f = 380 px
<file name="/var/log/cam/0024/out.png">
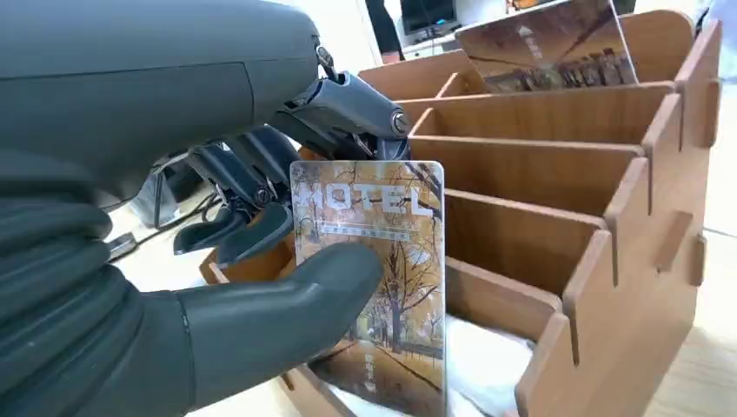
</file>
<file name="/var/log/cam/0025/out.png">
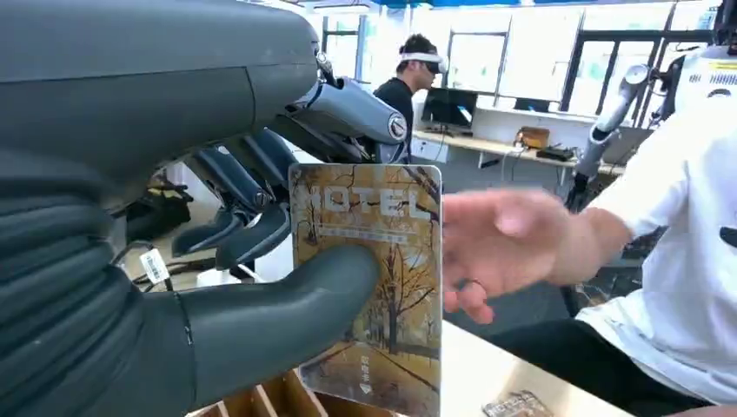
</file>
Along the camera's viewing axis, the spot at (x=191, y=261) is 63.0 cm out.
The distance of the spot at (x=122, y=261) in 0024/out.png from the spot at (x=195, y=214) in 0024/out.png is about 11.7 cm.
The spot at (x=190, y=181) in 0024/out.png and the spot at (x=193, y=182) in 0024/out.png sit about 0.5 cm from each other.
